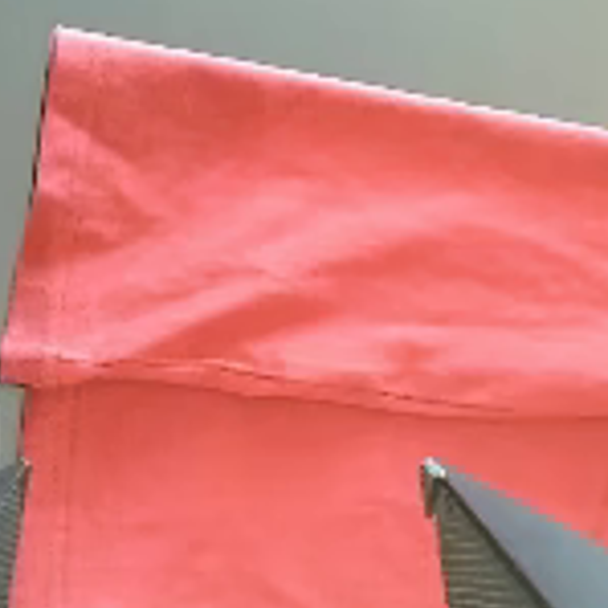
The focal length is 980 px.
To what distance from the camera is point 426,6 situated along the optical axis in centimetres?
44.7

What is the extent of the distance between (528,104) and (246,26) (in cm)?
13.4

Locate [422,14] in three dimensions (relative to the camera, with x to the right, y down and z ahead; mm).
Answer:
(52, -129, 446)

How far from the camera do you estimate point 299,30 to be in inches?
16.80

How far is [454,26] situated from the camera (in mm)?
451

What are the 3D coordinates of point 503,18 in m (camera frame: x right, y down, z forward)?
(0.091, -0.131, 0.461)

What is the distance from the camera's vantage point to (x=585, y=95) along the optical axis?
46.6 cm

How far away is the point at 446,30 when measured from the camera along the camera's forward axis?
450 millimetres

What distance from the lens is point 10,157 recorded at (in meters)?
0.381

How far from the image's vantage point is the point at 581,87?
467mm

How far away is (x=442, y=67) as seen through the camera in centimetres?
44.6

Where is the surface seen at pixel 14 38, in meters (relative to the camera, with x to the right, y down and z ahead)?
(-0.117, -0.107, 0.389)

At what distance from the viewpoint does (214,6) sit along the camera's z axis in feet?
1.366
